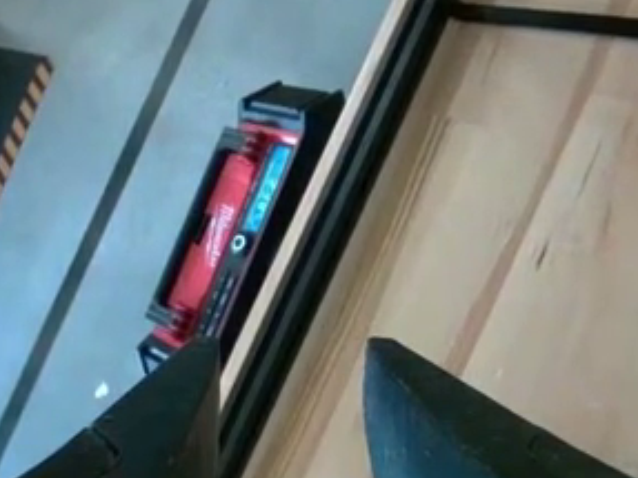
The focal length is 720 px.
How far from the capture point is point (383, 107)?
434 millimetres

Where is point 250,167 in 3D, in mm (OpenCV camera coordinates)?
(-111, -111, 1126)

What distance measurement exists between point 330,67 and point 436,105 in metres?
1.274

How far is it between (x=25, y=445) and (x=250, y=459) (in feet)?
5.498

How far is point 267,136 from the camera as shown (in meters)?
1.124

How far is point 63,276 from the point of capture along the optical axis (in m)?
1.975

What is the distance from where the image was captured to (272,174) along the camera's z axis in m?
1.101

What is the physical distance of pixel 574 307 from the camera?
35.9 centimetres

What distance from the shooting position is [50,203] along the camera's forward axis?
2.113 meters

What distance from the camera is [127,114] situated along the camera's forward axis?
2.024 metres

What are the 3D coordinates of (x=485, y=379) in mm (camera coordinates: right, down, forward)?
(82, 70, 371)

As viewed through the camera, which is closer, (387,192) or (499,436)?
(499,436)

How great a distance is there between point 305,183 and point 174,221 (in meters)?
0.768

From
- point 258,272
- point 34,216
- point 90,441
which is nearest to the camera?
point 90,441

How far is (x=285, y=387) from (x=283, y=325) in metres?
0.038

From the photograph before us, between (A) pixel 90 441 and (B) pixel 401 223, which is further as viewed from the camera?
(B) pixel 401 223

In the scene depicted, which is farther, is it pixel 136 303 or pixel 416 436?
pixel 136 303

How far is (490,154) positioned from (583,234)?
0.068m

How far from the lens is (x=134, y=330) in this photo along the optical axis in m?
1.765

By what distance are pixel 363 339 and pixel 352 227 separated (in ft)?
0.223

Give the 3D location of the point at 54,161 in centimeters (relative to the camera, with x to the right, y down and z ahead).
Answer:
(-82.3, -24.2, 215.9)

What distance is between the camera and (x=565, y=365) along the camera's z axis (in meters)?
0.353

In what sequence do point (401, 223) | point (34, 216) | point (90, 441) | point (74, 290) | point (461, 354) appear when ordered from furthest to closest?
point (34, 216) > point (74, 290) > point (401, 223) > point (461, 354) > point (90, 441)
